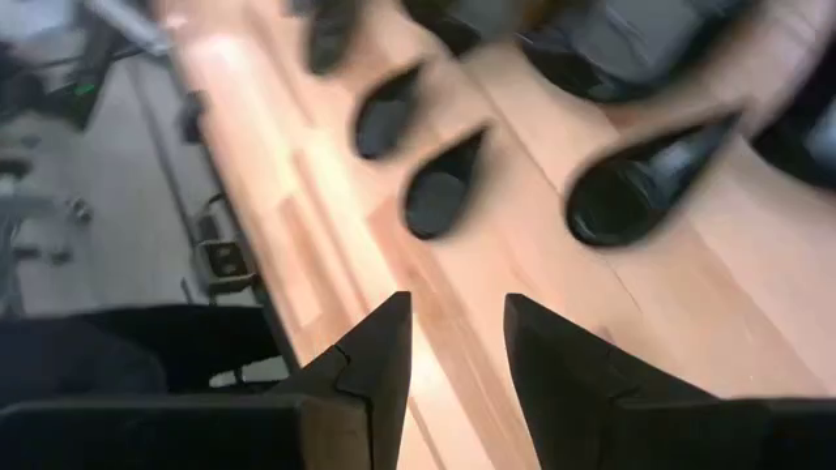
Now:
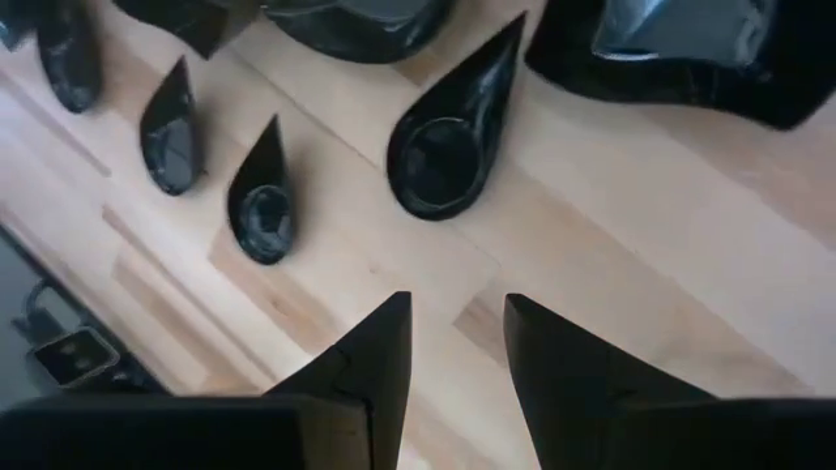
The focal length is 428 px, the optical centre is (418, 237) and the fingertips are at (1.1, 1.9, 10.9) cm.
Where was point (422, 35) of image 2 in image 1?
[642, 91]
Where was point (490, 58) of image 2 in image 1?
[693, 131]
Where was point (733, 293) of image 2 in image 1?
out of view
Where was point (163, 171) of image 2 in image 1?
[365, 137]
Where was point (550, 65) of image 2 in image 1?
[778, 151]
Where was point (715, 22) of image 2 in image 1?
out of view
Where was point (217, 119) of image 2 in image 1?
[426, 110]
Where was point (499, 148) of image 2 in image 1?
[675, 205]
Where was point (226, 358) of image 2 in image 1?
[342, 305]
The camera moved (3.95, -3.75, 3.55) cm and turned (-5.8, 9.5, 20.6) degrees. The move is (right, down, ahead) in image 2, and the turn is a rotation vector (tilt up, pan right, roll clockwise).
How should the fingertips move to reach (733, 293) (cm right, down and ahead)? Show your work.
Match in image 1: out of view, so can't triangulate
Depth ≈ 17.2 cm
Right of the camera ≈ 12.9 cm
Down from the camera ≈ 2.3 cm
Offset = (right, down, depth) − fingertips = (12.9, 2.3, 17.2) − (1.1, 1.9, 10.9) = (11.8, 0.4, 6.3) cm
Between the fingers? no
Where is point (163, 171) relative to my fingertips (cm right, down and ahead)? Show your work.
Match in image 1: (365, 137)
Lens distortion: small
With the camera's turn undone = (365, 137) rotated by (5.8, -9.5, -20.6) degrees = (247, 126)
Disparity in x = 247 − 163 = 84 px
Pixels from centre = 247 − 418 = -171 px
Depth = (focal length × move right − pixels from centre × move ahead) / disparity = (428 × 3.95 − (-171) × 3.55) / 84 = (1690.6 − (-607.05)) / 84 = 2297.65 / 84 = 27.4 cm
Right of the camera = (x − centre x) × depth / focal length = (163 − 418) × 27.4 / 428 = -16.3 cm
Down from the camera = (y − centre y) × depth / focal length = (171 − 237) × 27.4 / 428 = -4.2 cm
Offset = (right, down, depth) − fingertips = (-16.3, -4.2, 27.4) − (1.1, 1.9, 10.9) = (-17.4, -6.1, 16.5) cm
Between the fingers? no
